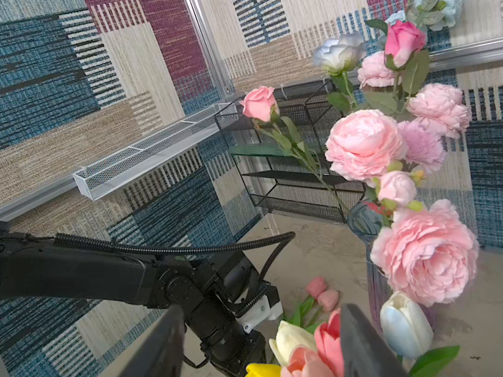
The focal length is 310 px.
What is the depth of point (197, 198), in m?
0.958
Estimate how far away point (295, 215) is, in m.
1.001
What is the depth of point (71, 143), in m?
0.726
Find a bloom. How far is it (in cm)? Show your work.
Position in the image: (424, 251)
Endpoints: (388, 282), (465, 226)
Apparent size = sqrt((465 - 388)^2 + (282 - 226)^2) = 95 px
True size: about 6.9 cm
Distance = focal length * true size / apparent size = 310 * 6.9 / 95 = 22.5 cm
